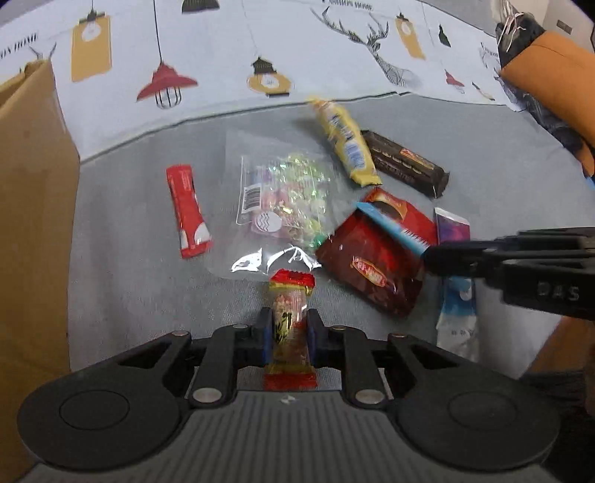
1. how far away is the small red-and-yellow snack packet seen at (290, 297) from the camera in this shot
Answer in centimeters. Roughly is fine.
15 centimeters
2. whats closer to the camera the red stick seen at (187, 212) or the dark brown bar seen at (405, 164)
the red stick
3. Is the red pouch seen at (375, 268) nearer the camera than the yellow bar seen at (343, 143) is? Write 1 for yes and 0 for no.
1
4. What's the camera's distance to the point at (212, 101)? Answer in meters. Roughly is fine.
0.29 meters
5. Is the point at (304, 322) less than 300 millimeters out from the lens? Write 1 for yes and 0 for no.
1
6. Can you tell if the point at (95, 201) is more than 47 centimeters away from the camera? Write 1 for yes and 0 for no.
0
